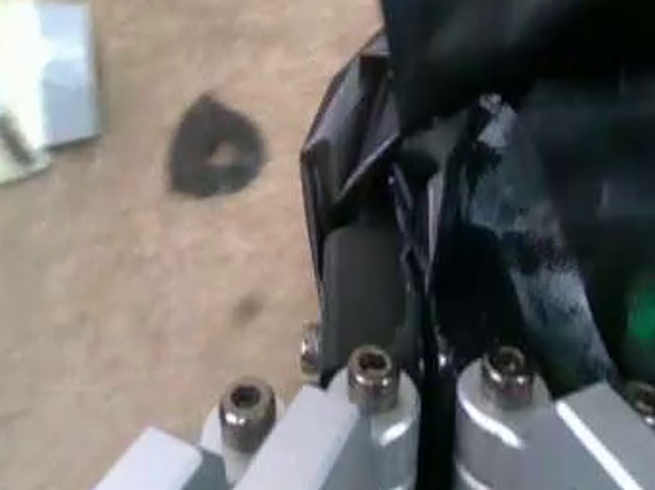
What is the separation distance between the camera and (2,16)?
38.1 cm

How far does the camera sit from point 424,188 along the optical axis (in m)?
0.123

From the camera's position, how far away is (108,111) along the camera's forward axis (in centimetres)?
43.7

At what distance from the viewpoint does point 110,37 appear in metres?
0.458

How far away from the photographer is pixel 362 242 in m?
0.123
